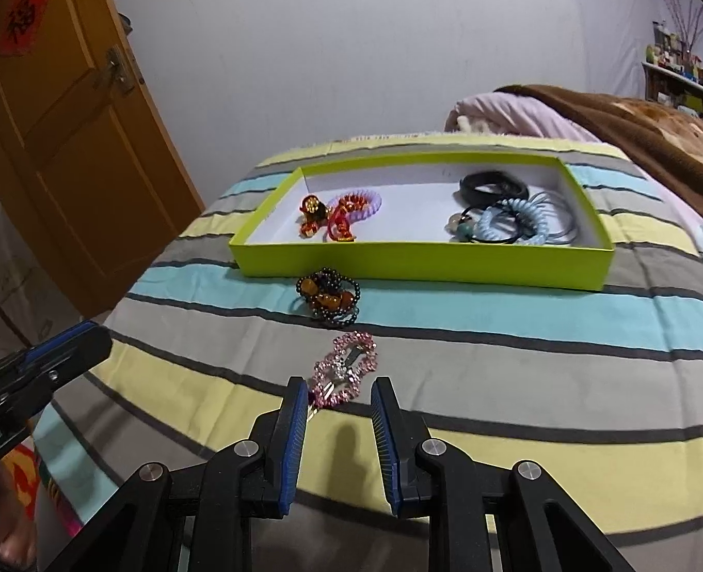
The spot at (234, 279) is how far from the camera in cm?
26.0 cm.

distance camera the spot at (362, 451)
Give it in cm.
13.5 cm.

How far away does the spot at (216, 429) sit from the point where this was shot in cm?
15.7 cm.

I need the depth offset of the spot at (371, 49) relative to the spot at (189, 473), please. Give it in cm.
95.2 cm.

